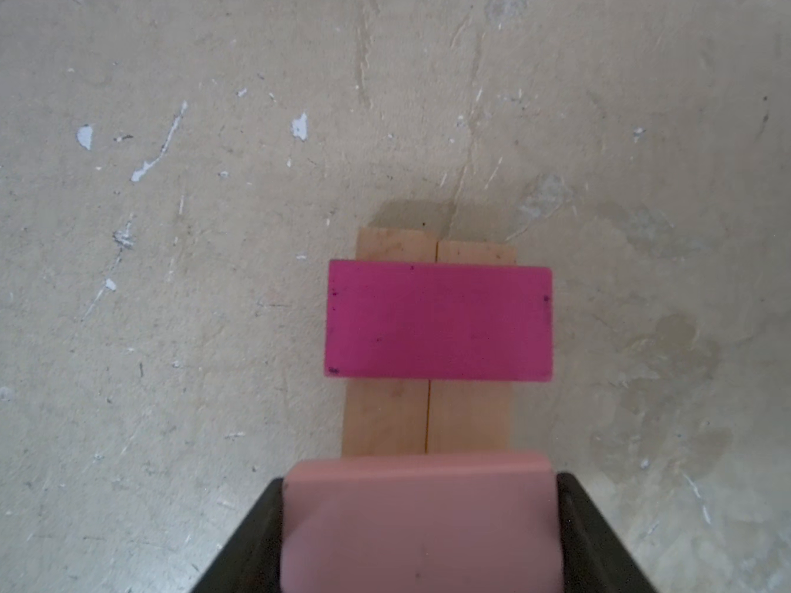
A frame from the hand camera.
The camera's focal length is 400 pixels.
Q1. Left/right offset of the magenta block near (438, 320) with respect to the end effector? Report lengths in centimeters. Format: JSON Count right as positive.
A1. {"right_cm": 0.8}

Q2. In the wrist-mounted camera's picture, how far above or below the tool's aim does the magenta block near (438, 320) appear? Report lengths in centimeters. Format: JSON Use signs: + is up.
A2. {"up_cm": 3.1}

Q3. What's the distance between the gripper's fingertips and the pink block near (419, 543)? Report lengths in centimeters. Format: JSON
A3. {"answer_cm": 1.3}

